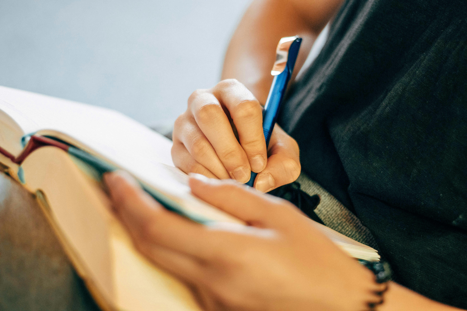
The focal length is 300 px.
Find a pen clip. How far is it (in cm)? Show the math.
Pixel: (284, 53)
Opposite edges: (273, 75), (294, 35)
Span in the image = √((294 − 273)² + (75 − 35)²) = 45 px
Real span ≈ 3.3 cm
Depth = focal length × real span / span in the image = 300 × 3.3 / 45 = 22.0 cm
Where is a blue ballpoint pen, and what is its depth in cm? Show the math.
Pixel: (278, 86)
Opposite edges: (250, 185), (291, 37)
Span in the image = √((291 − 250)² + (185 − 37)²) = 154 px
Real span ≈ 11.3 cm
Depth = focal length × real span / span in the image = 300 × 11.3 / 154 = 22.0 cm
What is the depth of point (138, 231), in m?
0.11
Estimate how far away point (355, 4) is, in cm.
25.3
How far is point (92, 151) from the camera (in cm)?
12.2
